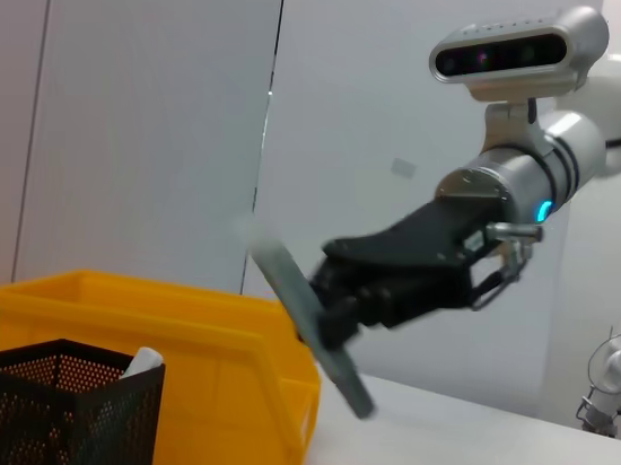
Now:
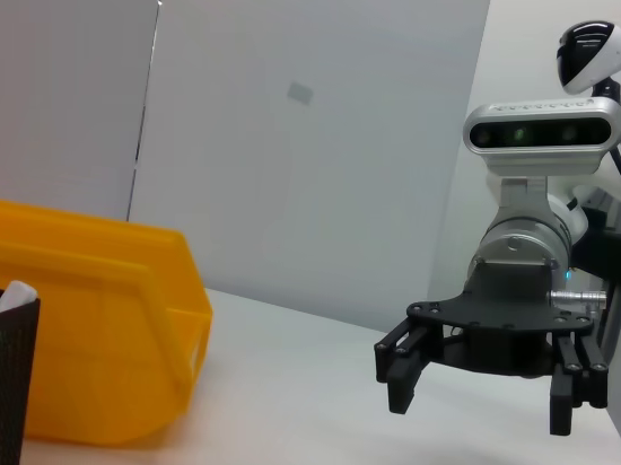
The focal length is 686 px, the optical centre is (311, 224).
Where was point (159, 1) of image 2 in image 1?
[270, 92]
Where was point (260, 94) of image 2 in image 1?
[364, 171]
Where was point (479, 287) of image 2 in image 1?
moved
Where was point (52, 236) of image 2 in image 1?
[174, 309]
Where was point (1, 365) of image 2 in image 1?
[131, 425]
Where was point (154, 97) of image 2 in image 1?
[265, 179]
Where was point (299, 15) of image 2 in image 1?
[400, 95]
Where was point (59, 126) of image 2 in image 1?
[180, 210]
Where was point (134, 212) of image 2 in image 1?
[248, 288]
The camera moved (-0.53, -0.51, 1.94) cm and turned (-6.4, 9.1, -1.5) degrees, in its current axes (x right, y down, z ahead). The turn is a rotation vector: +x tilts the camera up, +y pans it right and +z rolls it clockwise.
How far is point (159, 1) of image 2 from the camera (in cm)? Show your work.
Same point in image 1: (270, 92)
Lens distortion: small
Without the rotation = (270, 92) rotated by (6.4, -9.1, 1.5) degrees = (160, 4)
Disparity in y = 4 − 1 = 3 px, too small to triangulate
Depth ≈ 87.4 cm
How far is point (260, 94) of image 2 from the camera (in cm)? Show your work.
Same point in image 1: (364, 171)
Lens distortion: small
Without the rotation = (364, 171) rotated by (6.4, -9.1, 1.5) degrees = (257, 93)
Disparity in x = 257 − 260 = -3 px, too small to triangulate
Depth ≈ 86.9 cm
